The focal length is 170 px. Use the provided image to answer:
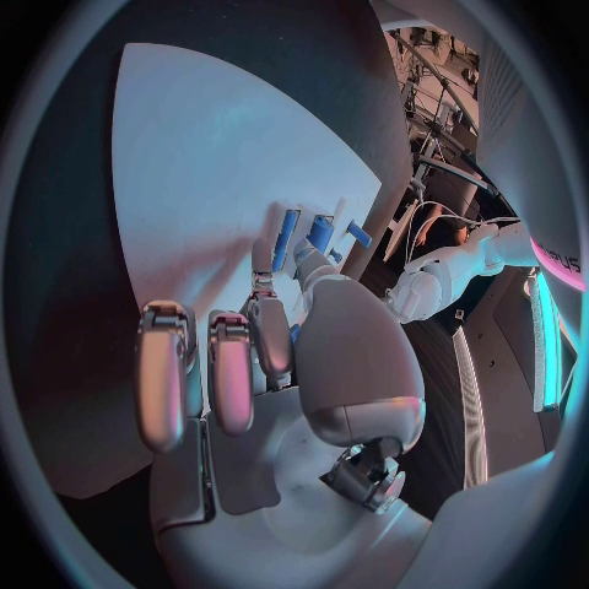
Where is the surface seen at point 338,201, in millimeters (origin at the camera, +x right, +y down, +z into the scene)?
(63, -96, 198)

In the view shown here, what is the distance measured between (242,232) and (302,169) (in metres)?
0.068

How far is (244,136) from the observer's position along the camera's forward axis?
81 millimetres

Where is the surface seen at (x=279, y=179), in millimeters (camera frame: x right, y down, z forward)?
(-9, -71, 118)

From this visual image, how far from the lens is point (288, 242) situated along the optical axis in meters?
0.152

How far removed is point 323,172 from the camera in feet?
0.486

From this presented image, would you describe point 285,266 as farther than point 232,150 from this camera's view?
Yes

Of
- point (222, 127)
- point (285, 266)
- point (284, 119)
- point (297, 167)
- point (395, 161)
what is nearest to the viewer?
point (222, 127)

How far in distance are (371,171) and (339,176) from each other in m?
0.106

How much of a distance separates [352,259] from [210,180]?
0.423 m

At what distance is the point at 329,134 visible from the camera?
0.409 ft

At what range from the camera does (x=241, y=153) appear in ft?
0.282

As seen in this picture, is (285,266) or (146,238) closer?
(146,238)

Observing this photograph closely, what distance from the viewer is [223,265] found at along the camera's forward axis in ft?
0.412

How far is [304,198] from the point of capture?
15.0 cm

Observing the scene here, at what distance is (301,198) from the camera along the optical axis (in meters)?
0.147

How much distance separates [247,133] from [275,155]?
0.089 feet

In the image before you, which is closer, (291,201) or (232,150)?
(232,150)

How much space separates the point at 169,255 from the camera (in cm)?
8.7

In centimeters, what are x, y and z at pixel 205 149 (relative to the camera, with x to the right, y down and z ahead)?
(-4.6, -6.3, 7.0)

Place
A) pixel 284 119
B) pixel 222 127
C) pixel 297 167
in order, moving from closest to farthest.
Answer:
pixel 222 127, pixel 284 119, pixel 297 167

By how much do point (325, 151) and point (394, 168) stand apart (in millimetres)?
304

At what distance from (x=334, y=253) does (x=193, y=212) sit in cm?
21.3
